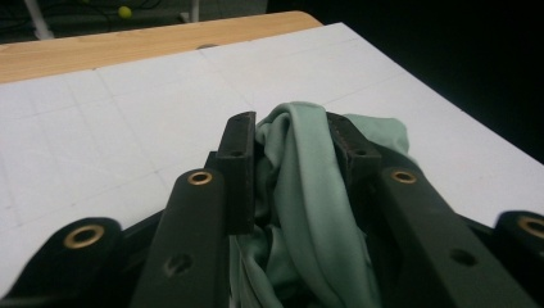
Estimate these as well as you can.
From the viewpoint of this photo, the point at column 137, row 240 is 6.2 centimetres away.
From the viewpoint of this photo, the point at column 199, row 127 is 26.9 centimetres away.
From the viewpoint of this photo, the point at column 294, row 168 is 8.5 centimetres away.
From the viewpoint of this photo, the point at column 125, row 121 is 25.4 centimetres away.
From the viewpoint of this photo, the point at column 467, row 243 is 4.9 centimetres away.
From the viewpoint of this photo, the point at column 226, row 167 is 7.8 centimetres away.
